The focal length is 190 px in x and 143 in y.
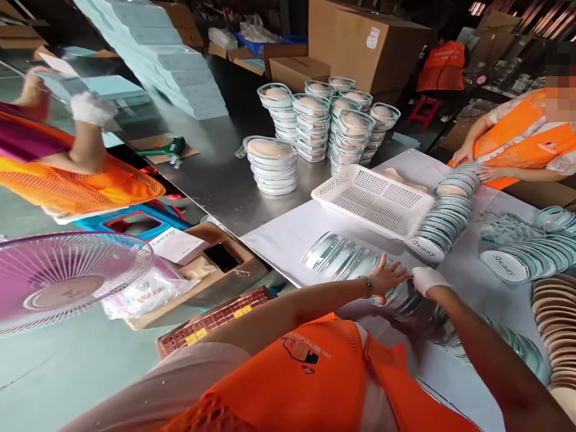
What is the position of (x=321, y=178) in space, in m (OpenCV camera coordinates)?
(0.191, -0.289, 1.089)

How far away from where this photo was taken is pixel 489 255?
1.753 ft

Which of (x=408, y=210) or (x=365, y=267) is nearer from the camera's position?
(x=365, y=267)

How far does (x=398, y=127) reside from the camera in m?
2.521

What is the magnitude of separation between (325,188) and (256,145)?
0.961 ft

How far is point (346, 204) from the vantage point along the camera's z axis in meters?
0.781

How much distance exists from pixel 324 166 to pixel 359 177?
31.7cm

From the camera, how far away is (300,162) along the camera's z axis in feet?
3.484

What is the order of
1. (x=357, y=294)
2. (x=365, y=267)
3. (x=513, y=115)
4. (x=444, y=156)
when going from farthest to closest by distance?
(x=444, y=156)
(x=513, y=115)
(x=365, y=267)
(x=357, y=294)

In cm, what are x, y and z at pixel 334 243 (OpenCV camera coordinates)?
(13.5, 10.5, 54.4)

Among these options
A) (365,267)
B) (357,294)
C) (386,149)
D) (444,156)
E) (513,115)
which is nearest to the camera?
(357,294)

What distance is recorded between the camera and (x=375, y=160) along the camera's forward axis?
1039 mm

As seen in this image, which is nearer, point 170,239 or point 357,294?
point 357,294

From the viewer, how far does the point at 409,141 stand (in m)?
1.209

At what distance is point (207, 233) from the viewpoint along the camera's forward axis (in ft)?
3.632

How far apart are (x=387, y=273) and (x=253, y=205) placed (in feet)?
1.980

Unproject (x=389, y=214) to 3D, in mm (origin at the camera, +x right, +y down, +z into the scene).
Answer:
(416, -10, 720)

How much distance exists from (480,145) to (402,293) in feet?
3.447

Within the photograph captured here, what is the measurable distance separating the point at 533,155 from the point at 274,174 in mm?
1105

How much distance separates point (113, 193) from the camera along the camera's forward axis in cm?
120.4

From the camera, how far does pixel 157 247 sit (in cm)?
103.0

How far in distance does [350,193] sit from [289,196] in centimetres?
27.8
